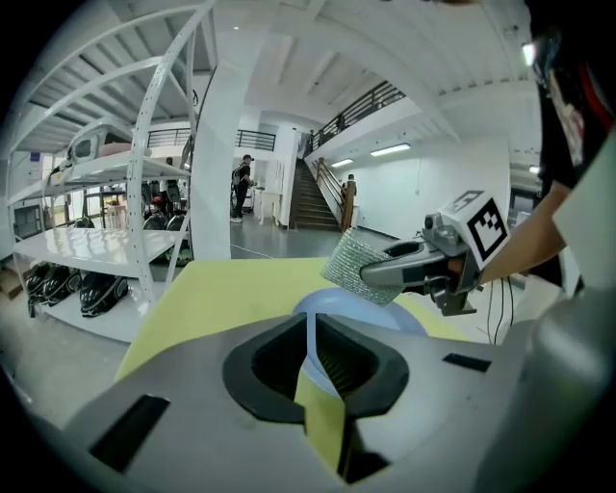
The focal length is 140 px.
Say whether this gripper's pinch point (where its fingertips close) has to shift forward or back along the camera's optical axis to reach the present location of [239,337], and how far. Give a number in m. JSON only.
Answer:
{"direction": "back", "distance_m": 0.046}

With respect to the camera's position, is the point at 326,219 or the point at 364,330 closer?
the point at 364,330

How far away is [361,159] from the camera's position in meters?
4.290

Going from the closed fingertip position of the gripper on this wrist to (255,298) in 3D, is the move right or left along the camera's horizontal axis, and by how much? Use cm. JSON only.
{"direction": "left", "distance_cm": 13.6}

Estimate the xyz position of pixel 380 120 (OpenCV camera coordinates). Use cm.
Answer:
(137.8, -248.7, 223.2)

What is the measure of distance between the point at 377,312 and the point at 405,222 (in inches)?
146.42

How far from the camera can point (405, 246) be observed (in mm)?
196

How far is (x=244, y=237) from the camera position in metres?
2.157

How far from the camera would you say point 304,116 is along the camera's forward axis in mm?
4977

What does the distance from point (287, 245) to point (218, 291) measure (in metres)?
1.826

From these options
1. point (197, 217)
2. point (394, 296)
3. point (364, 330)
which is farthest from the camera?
point (197, 217)

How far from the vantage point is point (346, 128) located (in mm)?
3136

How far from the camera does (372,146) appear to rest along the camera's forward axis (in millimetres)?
3468

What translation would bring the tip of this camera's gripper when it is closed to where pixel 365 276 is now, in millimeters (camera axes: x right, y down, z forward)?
(58, -13, 63)

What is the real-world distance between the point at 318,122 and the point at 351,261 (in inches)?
296.31

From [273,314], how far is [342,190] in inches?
152.87

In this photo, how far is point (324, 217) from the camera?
145.73 inches

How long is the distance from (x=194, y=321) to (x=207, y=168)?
869 mm

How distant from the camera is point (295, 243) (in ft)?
7.388

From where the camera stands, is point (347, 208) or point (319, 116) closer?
point (347, 208)

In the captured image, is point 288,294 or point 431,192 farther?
point 431,192

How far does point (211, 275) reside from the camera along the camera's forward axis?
346mm

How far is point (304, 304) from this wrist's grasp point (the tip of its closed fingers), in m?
0.174

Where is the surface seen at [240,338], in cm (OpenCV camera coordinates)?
(-3.7, 4.9, 6.3)

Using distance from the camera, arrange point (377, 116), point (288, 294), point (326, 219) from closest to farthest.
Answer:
1. point (288, 294)
2. point (377, 116)
3. point (326, 219)

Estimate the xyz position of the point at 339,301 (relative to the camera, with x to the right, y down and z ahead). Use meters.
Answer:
(0.062, 0.130, 0.313)

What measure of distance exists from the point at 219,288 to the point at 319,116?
719.9 cm
